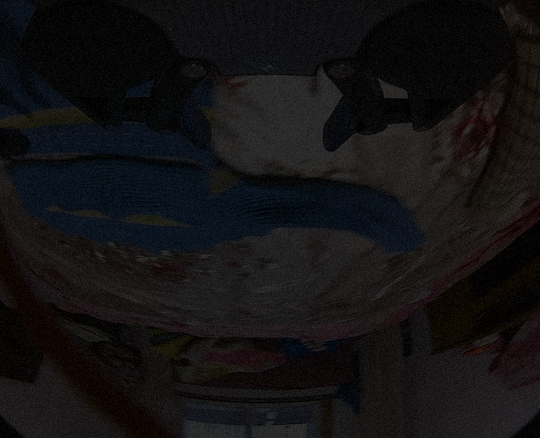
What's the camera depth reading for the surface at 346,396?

Roughly 5.6 feet.

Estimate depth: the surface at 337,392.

The camera is 5.8 feet from the surface at 337,392.

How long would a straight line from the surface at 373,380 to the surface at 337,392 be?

The distance is about 1.2 feet.

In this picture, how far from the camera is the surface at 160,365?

The depth is 5.4 feet.

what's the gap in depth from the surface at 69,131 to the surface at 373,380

About 4.7 feet further away.

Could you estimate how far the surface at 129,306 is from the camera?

2.4 feet, roughly.

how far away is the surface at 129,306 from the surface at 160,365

I'd say 4.7 feet.

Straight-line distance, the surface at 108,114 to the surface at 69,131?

I get 0.6 feet.

